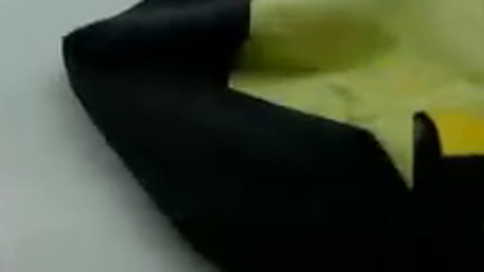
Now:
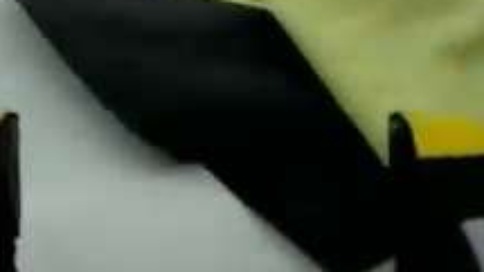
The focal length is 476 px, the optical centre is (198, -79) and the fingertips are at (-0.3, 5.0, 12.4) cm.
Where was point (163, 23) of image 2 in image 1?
[236, 129]
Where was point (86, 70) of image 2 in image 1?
[152, 181]
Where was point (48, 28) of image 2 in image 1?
[111, 132]
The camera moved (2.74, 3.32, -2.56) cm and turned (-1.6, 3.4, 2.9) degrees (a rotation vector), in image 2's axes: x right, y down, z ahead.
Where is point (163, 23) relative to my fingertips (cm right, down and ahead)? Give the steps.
Match in image 1: (236, 129)
Lens distortion: too large to triangulate
Depth ≈ 18.4 cm
Right of the camera = (x - centre x) × depth / focal length = (163 - 198) × 18.4 / 476 = -1.4 cm
Down from the camera = (y - centre y) × depth / focal length = (23 - (-79)) × 18.4 / 476 = 3.9 cm
Offset = (right, down, depth) - fingertips = (-1.4, 3.9, 18.4) - (-0.3, 5.0, 12.4) = (-1.1, -1.1, 6.0) cm
Is that point where the fingertips would close? no
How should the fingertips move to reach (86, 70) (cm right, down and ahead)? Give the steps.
Match in image 1: (152, 181)
Lens distortion: too large to triangulate
Depth ≈ 17.6 cm
Right of the camera ≈ -4.4 cm
Down from the camera ≈ 5.8 cm
Offset = (right, down, depth) - fingertips = (-4.4, 5.8, 17.6) - (-0.3, 5.0, 12.4) = (-4.1, 0.8, 5.2) cm
Is that point where the fingertips would close? no
